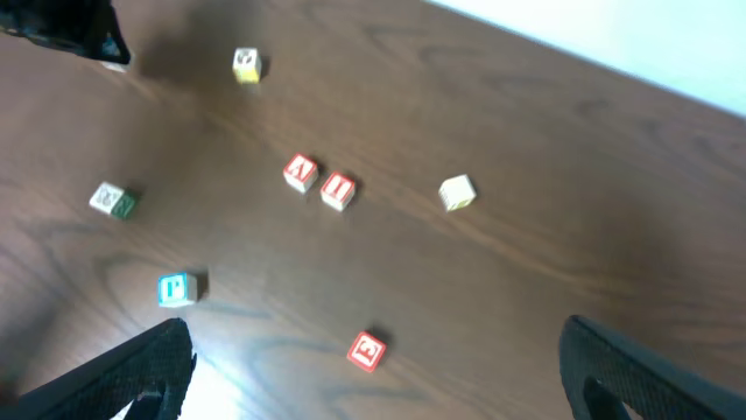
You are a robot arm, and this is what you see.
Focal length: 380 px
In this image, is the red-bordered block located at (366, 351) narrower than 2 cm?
No.
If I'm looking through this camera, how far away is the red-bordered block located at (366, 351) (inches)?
15.4
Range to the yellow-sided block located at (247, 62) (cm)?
51.4
